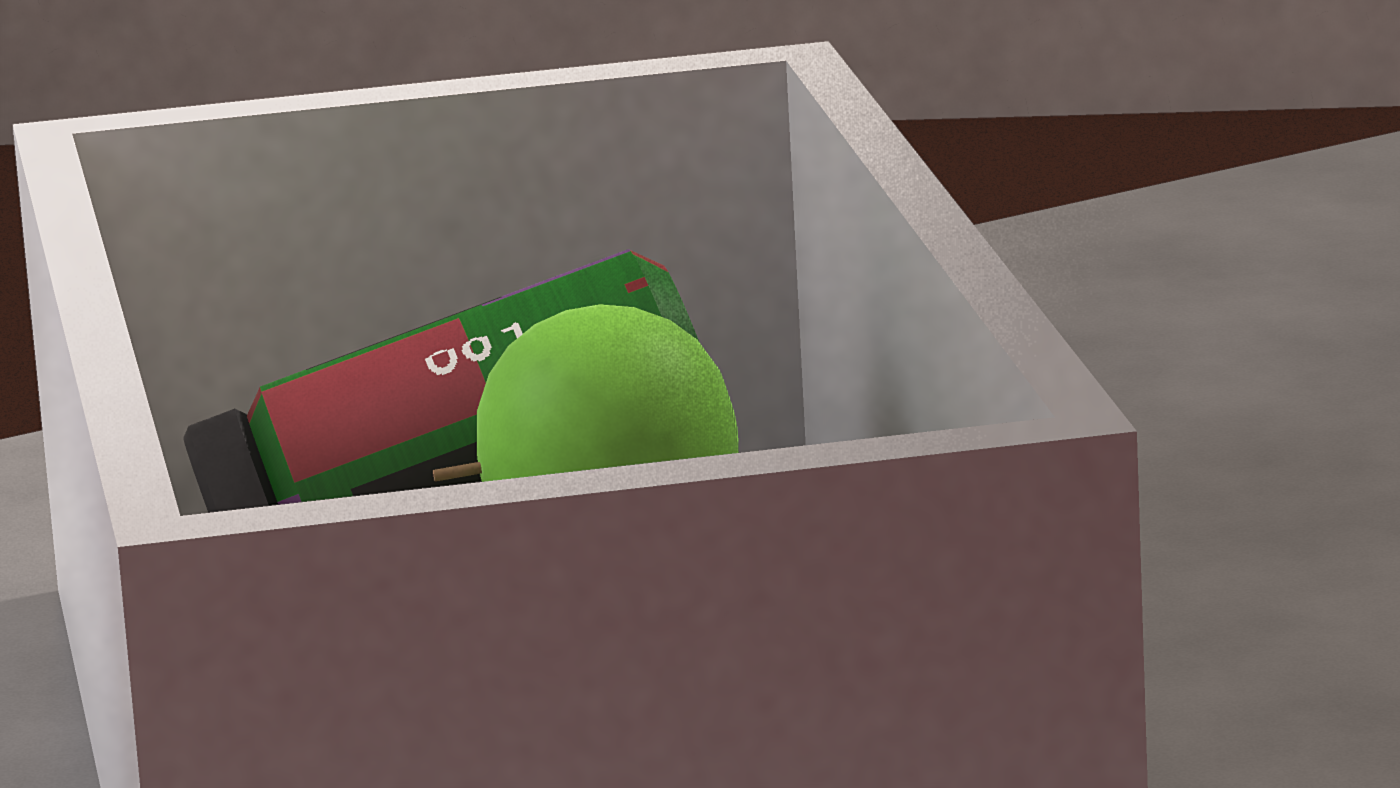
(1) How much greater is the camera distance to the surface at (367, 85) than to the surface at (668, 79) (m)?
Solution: 3.24 m.
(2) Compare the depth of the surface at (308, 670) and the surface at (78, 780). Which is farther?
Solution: The surface at (78, 780).
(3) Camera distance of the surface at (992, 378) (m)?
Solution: 1.17 m.
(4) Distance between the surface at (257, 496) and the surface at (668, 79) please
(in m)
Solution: 0.19 m.
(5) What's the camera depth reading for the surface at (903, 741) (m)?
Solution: 1.12 m.
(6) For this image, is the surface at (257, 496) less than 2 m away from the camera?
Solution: Yes.
